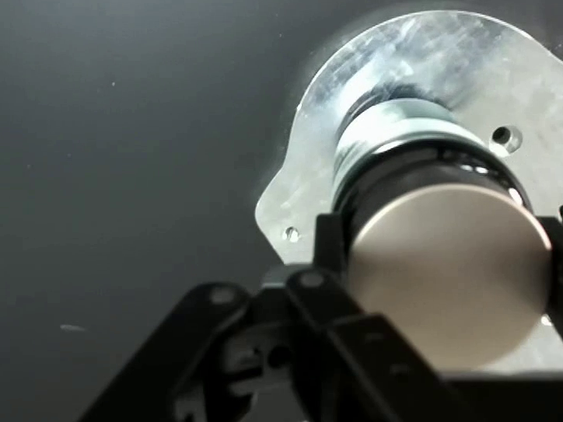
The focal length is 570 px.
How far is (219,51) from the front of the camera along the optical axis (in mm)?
282

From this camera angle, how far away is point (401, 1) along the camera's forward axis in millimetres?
262

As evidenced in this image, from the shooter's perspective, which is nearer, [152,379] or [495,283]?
[152,379]

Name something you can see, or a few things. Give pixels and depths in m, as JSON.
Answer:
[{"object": "metal plate", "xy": [559, 114], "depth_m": 0.254}, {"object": "bottle", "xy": [451, 277], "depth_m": 0.143}]

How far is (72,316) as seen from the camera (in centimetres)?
35.2

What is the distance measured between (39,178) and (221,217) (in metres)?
0.099

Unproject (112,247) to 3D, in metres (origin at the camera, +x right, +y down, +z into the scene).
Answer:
(-0.094, 0.020, 0.331)

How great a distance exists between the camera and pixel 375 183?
6.20 inches

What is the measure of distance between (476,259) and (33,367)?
0.316m

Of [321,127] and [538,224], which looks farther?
[321,127]

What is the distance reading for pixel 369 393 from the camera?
8.4cm

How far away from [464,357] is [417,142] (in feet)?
0.205

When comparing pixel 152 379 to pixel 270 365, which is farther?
pixel 270 365

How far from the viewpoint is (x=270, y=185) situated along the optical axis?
286mm

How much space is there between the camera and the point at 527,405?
88 mm

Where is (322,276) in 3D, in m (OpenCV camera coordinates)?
(0.009, 0.014, 0.125)

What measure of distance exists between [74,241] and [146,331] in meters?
0.068

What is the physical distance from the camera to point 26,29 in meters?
0.291
